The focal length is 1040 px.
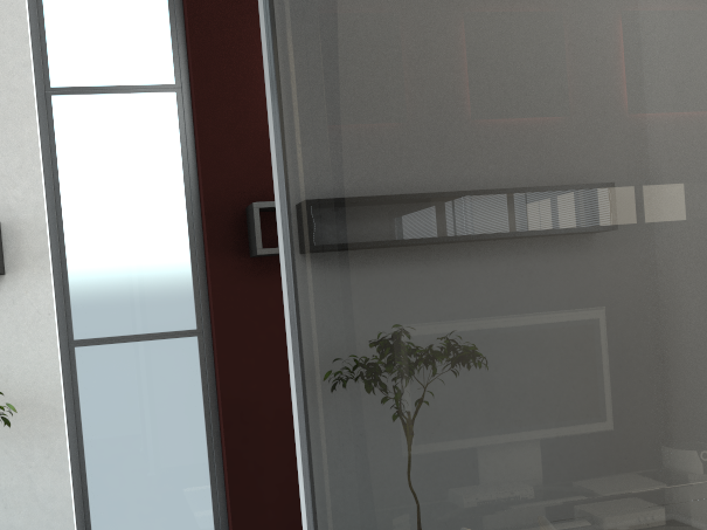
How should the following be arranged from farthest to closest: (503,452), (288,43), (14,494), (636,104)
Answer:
(14,494) > (288,43) > (503,452) > (636,104)

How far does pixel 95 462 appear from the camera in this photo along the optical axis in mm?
6234

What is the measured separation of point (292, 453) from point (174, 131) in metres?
2.09

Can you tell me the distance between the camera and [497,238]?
3.07 feet

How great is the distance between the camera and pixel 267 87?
2022 millimetres

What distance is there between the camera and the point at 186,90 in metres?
6.45

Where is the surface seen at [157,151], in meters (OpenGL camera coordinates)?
(-1.19, 0.69, -6.40)

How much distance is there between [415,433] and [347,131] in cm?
45

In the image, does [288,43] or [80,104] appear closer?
[288,43]

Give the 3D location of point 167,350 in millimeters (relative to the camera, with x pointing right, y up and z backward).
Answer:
(-1136, -524, -6362)

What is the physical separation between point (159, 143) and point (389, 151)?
17.5 feet

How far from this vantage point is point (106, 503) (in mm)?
6238

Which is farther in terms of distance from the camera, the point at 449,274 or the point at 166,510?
the point at 166,510

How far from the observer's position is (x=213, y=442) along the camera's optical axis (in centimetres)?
639

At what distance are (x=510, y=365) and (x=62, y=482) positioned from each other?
216 inches

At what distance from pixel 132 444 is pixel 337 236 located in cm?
504

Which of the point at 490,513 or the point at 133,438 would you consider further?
the point at 133,438

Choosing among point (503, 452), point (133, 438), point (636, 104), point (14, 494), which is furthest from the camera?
point (133, 438)

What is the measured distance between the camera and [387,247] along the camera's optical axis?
4.25 ft

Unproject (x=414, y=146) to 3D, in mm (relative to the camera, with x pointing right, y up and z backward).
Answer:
(68, 130, -1158)

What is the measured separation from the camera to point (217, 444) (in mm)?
6394

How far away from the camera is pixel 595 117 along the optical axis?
2.43 ft

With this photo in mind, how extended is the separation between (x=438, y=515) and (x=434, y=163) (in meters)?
0.40
